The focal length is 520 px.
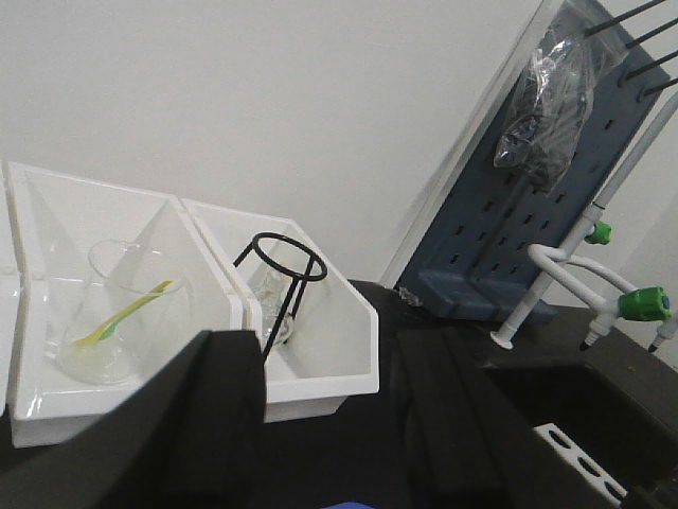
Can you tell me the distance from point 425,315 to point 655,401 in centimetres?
53.8

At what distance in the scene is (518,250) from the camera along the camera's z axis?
41.22 inches

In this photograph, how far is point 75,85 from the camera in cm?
51.1

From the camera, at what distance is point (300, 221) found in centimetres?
75.3

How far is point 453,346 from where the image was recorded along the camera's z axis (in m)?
0.117

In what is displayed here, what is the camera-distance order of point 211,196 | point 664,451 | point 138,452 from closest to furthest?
point 138,452 → point 211,196 → point 664,451

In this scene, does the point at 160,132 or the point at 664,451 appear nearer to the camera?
the point at 160,132

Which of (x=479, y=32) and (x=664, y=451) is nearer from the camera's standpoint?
(x=479, y=32)

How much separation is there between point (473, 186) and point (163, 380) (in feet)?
2.691

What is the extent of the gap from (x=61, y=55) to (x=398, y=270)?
0.609 meters

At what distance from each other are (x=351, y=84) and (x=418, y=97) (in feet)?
0.397

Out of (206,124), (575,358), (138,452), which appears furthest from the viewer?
(575,358)

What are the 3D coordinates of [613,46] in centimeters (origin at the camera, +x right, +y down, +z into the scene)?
(45.7, -30.1, 81.6)

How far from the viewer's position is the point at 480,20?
2.349 feet

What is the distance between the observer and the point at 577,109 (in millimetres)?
810

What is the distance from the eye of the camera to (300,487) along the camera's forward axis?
443mm

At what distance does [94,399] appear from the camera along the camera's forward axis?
348 mm

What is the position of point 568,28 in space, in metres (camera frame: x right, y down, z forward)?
(0.360, -0.307, 0.762)

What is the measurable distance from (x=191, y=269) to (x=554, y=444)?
416mm

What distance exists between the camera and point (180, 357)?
0.351ft

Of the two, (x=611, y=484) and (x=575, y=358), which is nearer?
(x=611, y=484)

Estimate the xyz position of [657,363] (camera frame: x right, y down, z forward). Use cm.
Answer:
(81.3, 30.2, 126.8)

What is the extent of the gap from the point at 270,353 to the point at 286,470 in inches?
5.60
